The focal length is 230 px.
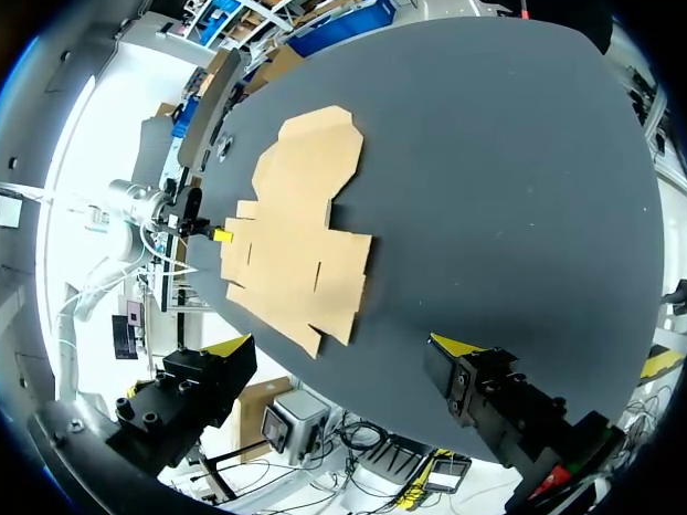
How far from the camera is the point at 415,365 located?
23.0cm

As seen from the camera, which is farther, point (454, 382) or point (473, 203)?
point (473, 203)

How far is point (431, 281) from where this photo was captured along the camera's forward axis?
0.234 metres

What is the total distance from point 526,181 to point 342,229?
23.8 centimetres

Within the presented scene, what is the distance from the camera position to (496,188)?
200 millimetres

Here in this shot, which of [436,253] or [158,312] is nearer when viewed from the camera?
[436,253]

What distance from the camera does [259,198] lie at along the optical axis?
0.451m

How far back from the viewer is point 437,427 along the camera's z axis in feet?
0.652

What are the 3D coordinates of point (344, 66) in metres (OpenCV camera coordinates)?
(0.001, -0.398, 0.367)

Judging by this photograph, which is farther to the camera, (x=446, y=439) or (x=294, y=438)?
(x=294, y=438)

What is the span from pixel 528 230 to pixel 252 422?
61.18 inches

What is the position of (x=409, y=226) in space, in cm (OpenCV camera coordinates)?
(7.5, -3.6, 25.7)

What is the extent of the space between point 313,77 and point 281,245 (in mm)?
402

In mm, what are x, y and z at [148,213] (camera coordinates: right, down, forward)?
(-442, -100, 385)

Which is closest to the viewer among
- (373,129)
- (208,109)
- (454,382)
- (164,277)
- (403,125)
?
(454,382)

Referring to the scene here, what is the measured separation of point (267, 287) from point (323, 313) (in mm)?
137

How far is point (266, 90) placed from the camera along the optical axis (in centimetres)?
56.2

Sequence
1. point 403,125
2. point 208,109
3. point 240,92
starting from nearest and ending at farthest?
point 403,125
point 208,109
point 240,92

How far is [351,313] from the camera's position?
0.282 meters

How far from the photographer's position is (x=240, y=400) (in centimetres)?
102.4

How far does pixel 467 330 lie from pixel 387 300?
0.099 metres

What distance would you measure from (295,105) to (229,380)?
0.538m

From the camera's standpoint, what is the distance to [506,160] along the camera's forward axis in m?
0.192
